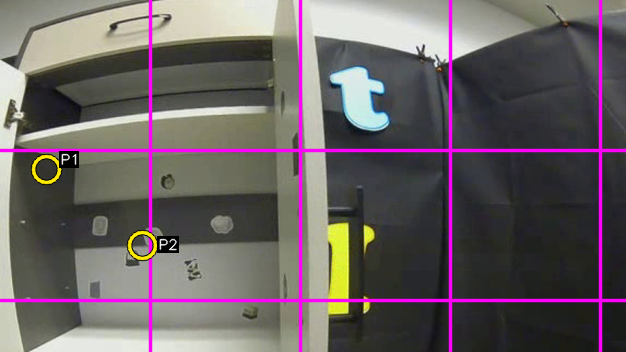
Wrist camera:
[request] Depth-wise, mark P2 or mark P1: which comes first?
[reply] mark P1
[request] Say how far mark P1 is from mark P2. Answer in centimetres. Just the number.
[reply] 29.5
